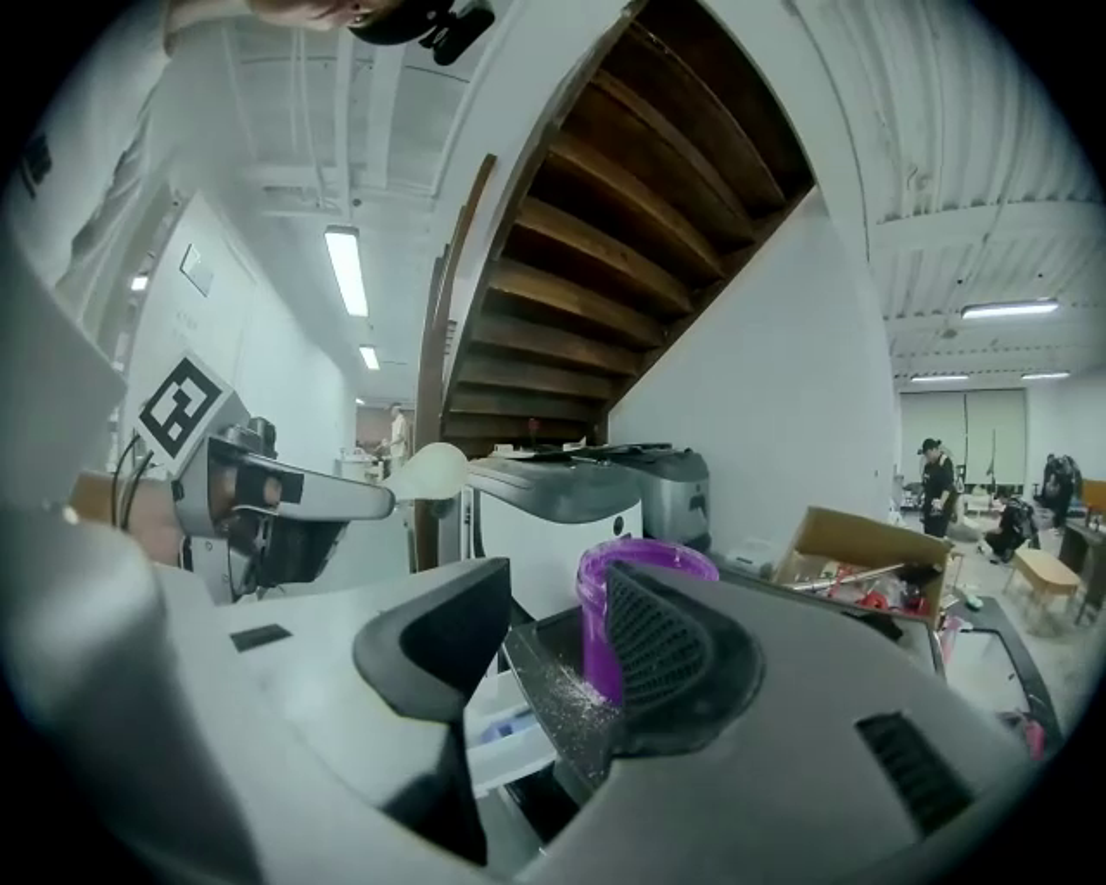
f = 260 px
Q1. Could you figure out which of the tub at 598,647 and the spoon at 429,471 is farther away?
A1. tub

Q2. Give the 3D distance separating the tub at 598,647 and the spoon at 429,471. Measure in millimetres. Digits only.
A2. 269

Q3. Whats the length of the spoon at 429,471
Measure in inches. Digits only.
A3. 2.5

